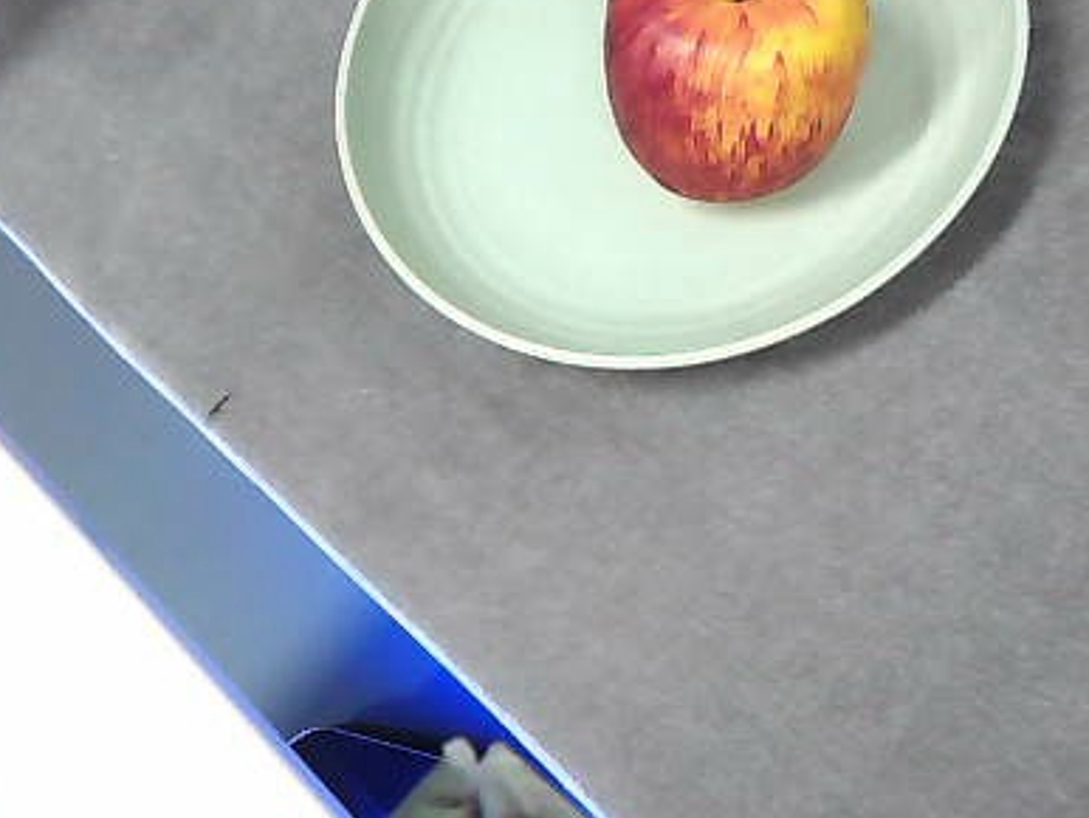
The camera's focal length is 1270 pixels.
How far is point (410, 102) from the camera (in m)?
0.417
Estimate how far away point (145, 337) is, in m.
0.417
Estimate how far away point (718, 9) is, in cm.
31.8
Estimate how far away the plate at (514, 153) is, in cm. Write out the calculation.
Actual size: about 19.3 cm
Edge pixels: (337, 121), (1011, 121)
Size in the image = 1011 - 337 = 674 px
Depth = focal length * actual size / size in the image = 1270 * 19.3 / 674 = 36.4 cm
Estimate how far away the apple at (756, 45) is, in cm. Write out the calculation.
Actual size: about 6.7 cm
Edge pixels: (605, 45), (867, 45)
Size in the image = 867 - 605 = 262 px
Depth = focal length * actual size / size in the image = 1270 * 6.7 / 262 = 32.5 cm
